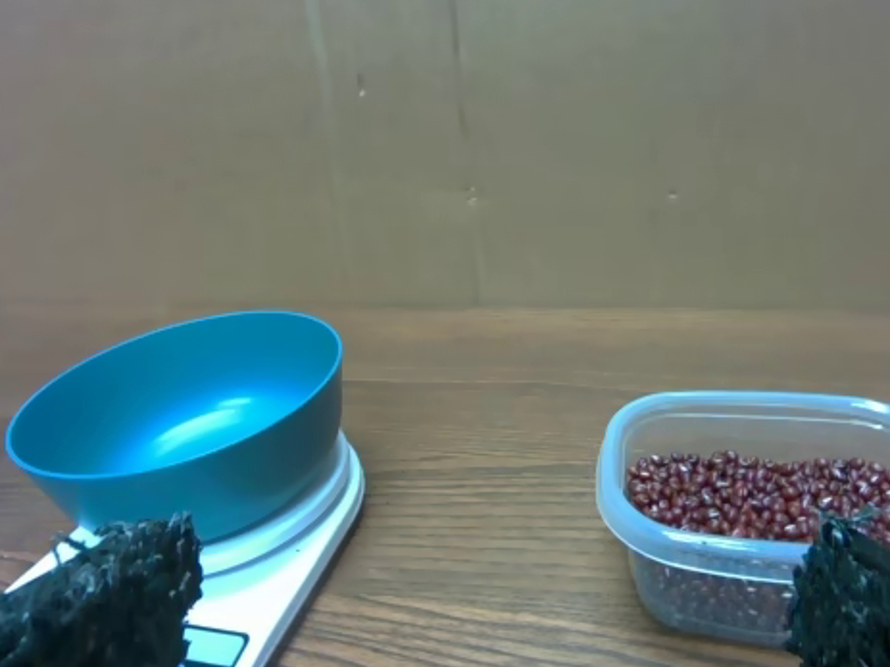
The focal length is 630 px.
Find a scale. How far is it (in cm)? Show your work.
Position in the image: (266, 566)
Edges: (235, 535), (314, 585)
Apparent size = sqrt((314 - 235)**2 + (585 - 535)**2) = 93 px
Actual size ~ 4.7 cm
Distance = focal length * actual size / apparent size = 630 * 4.7 / 93 = 31.8 cm
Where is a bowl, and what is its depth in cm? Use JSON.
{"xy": [189, 423], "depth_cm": 39.7}
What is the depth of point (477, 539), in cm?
35.2
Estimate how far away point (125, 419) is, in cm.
37.8
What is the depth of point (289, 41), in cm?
58.4
